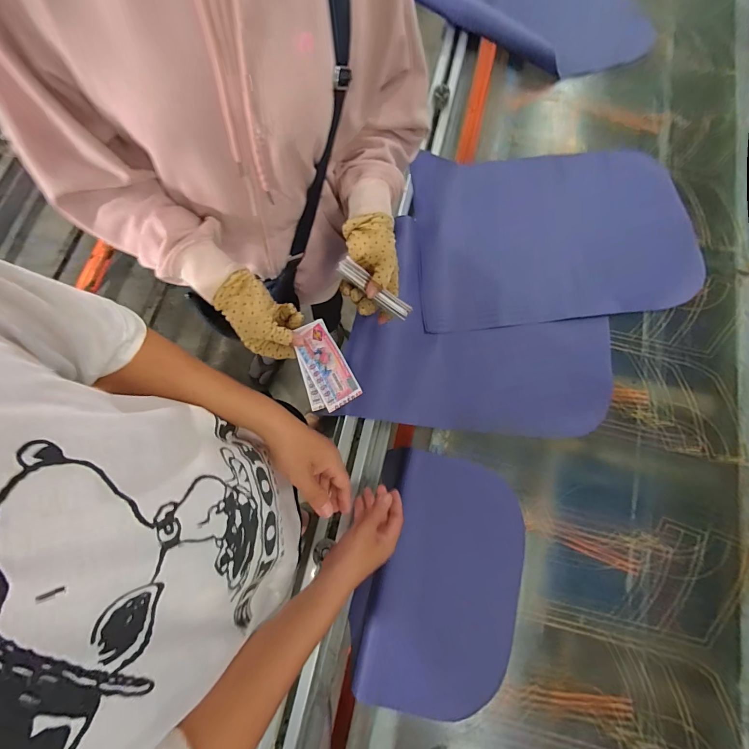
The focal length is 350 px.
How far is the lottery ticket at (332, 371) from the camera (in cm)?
51.0
